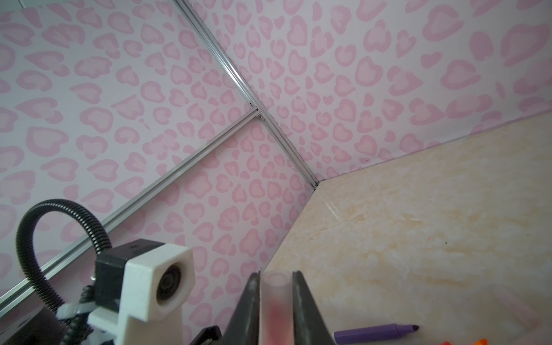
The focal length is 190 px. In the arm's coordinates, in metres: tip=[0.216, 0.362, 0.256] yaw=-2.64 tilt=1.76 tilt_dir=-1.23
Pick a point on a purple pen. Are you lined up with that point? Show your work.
Purple pen: at (373, 331)
Where the gripper would land if it went straight down: (272, 283)
Gap right in the picture ≈ -0.015 m (measured parallel to the ground, though from here the point appears right of the landing spot)
Gap up in the picture ≈ 0.136 m (measured parallel to the ground, though from here the point appears below the landing spot)
Picture right, in the arm's axes = (cos(yaw), sin(yaw)) = (cos(-2.64), sin(-2.64)) = (-0.877, -0.481)
Picture up, in the arm's axes = (-sin(yaw), cos(yaw)) = (0.481, -0.877)
Move = gap right × picture right + gap up × picture up = -0.015 × (-0.877, -0.481) + 0.136 × (0.481, -0.877) = (0.079, -0.112) m
New position = tip + move = (0.216, 0.362) + (0.079, -0.112) = (0.295, 0.250) m
Length of the move = √(0.079² + (-0.112)²) = 0.137 m
Lined up (within 0.02 m)? 0.137 ≥ 0.02, so no
